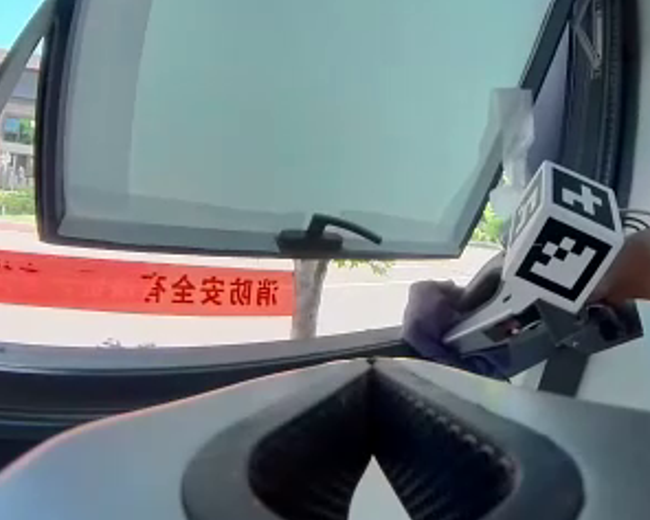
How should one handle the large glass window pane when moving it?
Gently, holding it by the handle.

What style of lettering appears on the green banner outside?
The banner is red rather than green, and its lettering consists of dark Chinese characters that appear mirrored.

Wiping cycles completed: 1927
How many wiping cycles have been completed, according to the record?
1927 wiping cycles

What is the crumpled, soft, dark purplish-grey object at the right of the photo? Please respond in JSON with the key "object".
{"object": "cloth"}

Guess how far the cloth at (433,310) is from the lens.
Approximately 33.0 centimeters.

Looking at this photo, what's the depth of the point at (97,198)?
Approximately 42.4 centimeters.

